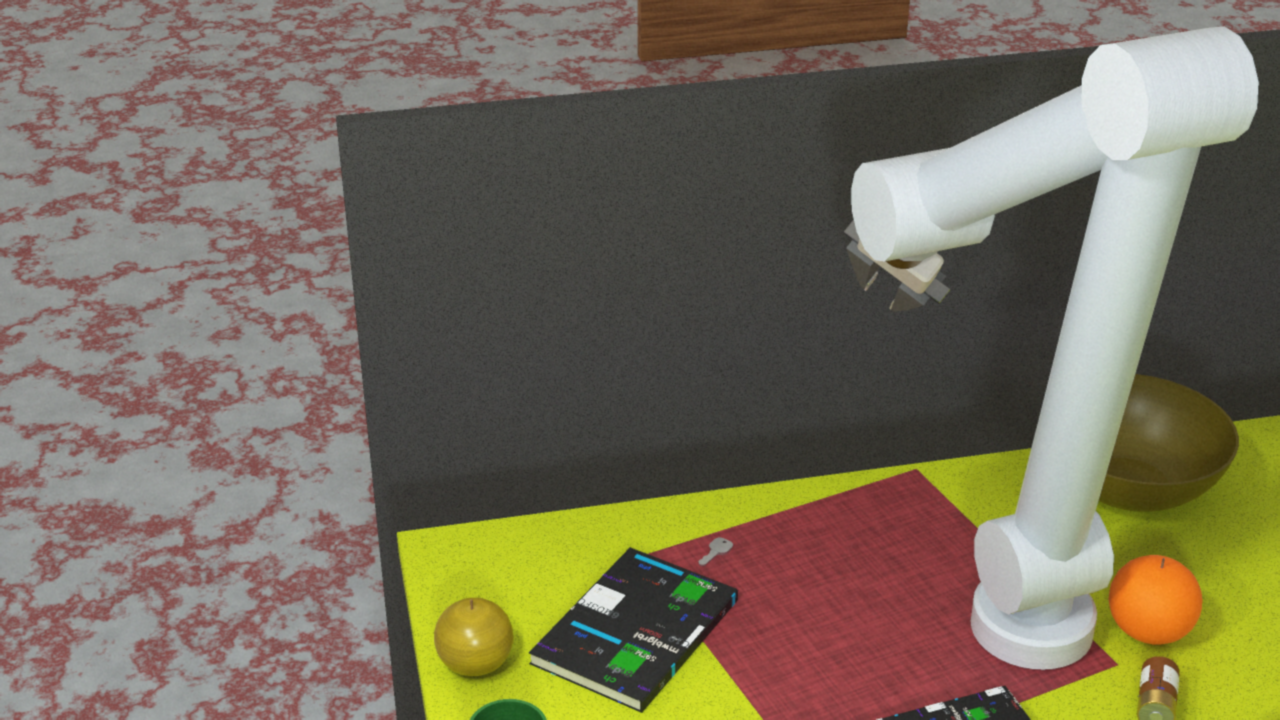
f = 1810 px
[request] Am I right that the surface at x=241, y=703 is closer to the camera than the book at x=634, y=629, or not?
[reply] No
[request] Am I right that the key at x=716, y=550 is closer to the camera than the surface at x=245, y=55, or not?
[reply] Yes
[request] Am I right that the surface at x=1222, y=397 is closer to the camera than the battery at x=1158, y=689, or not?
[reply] No
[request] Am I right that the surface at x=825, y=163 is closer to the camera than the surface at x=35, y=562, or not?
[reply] Yes
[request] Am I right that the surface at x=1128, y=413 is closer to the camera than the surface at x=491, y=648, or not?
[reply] No
